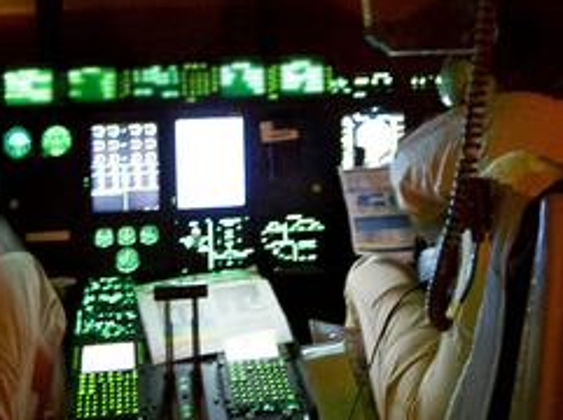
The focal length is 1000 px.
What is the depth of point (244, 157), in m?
1.687
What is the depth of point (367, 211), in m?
1.553
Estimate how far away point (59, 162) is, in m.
1.659
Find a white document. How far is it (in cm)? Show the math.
Location: (216, 313)
Edges: (141, 323), (281, 306)
Apparent size = sqrt((281 - 141)^2 + (323 - 306)^2) = 141 px
Real size: about 21.3 cm
Depth = focal length * real size / apparent size = 1000 * 21.3 / 141 = 151.1 cm
